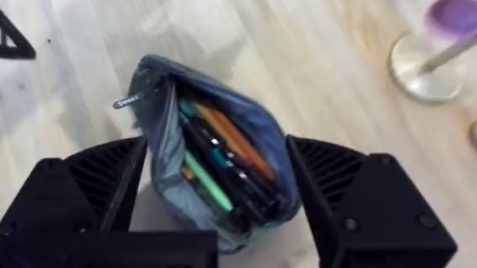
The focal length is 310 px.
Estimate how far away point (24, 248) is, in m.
0.130
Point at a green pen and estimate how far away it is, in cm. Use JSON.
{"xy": [217, 193], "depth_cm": 31.8}
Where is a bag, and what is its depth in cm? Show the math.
Location: (161, 74)
Endpoints: (154, 54), (262, 232)
Size in the image = √((262 − 154)² + (232 − 54)²) = 208 px
Physical size ≈ 21.0 cm
Depth = focal length × physical size / size in the image = 310 × 21.0 / 208 = 31.3 cm
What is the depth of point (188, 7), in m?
0.421
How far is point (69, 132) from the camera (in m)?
0.359
